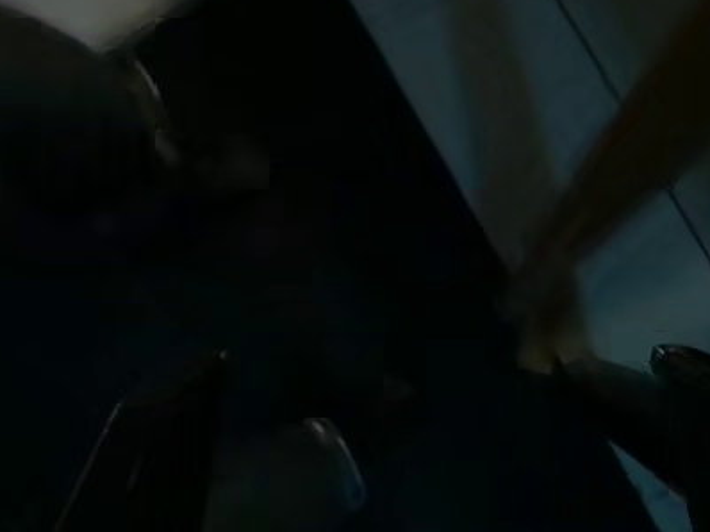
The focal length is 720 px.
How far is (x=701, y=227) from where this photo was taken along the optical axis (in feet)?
2.340

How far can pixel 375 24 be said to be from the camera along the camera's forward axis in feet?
2.606

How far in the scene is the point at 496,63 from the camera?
30.24 inches

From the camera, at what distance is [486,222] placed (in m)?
0.750

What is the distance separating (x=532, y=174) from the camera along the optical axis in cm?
74.8

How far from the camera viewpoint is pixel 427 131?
776 mm

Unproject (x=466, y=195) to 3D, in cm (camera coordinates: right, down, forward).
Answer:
(12.0, -7.6, 75.9)

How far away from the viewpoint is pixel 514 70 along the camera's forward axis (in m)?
0.764

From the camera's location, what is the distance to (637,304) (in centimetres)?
71.3

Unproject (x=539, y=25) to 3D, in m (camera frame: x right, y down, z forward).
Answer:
(0.200, -0.259, 0.764)

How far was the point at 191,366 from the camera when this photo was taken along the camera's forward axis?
0.334 ft

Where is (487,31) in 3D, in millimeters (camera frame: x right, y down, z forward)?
(146, -256, 773)
